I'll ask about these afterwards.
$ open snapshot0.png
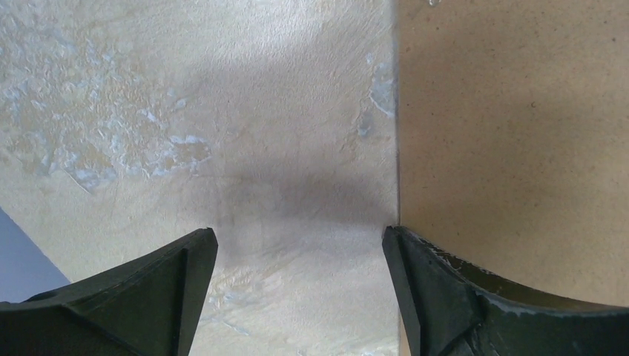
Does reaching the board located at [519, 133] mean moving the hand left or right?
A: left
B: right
B
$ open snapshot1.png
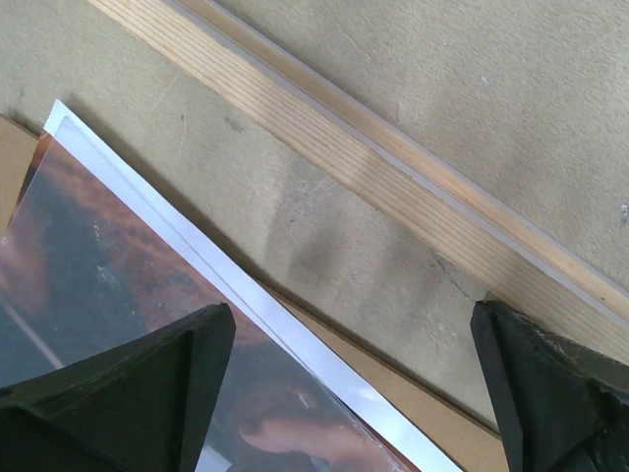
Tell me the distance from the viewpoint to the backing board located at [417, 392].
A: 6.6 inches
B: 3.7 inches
A
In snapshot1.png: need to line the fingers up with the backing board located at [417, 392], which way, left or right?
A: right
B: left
A
